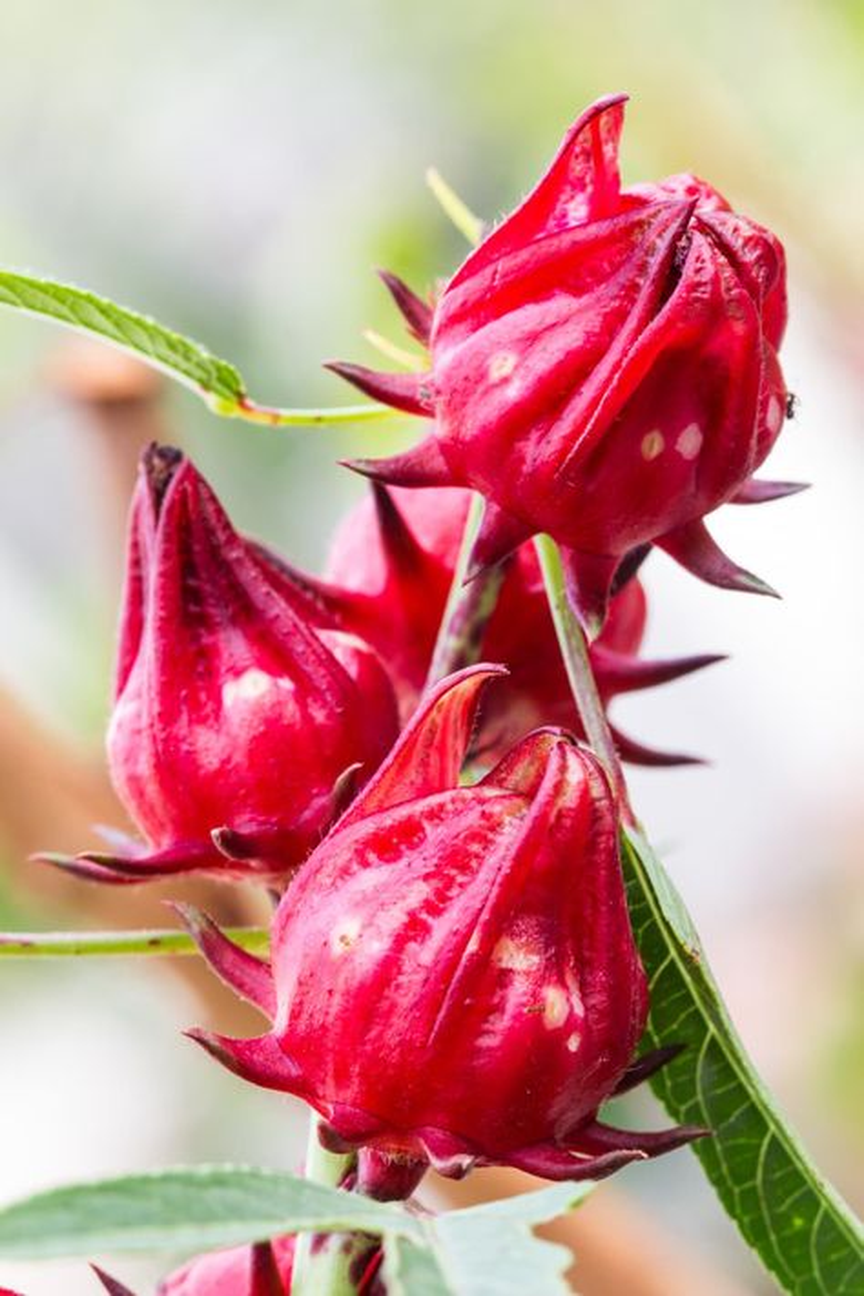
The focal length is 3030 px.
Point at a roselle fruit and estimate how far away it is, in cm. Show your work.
Pixel: (600, 369)
Edges: (586, 624), (622, 95)
Size in pixels = √((622 − 586)² + (624 − 95)²) = 530 px
Physical size ≈ 4.7 cm
Distance from the camera = focal length × physical size ÷ size in pixels = 3030 × 4.7 ÷ 530 = 26.9 cm
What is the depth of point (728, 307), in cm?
26.3
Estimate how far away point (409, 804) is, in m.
0.26
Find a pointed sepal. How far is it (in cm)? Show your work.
Pixel: (644, 669)
Edges: (595, 671), (726, 658)
Size in pixels = √((726 − 595)² + (671 − 658)²) = 132 px
Physical size ≈ 1.4 cm
Distance from the camera = focal length × physical size ÷ size in pixels = 3030 × 1.4 ÷ 132 = 32.1 cm
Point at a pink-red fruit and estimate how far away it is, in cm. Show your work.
Pixel: (458, 966)
Edges: (436, 1167), (487, 668)
Size in pixels = √((487 − 436)² + (1167 − 668)²) = 502 px
Physical size ≈ 4.3 cm
Distance from the camera = focal length × physical size ÷ size in pixels = 3030 × 4.3 ÷ 502 = 26.0 cm
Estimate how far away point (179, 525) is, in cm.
29.1
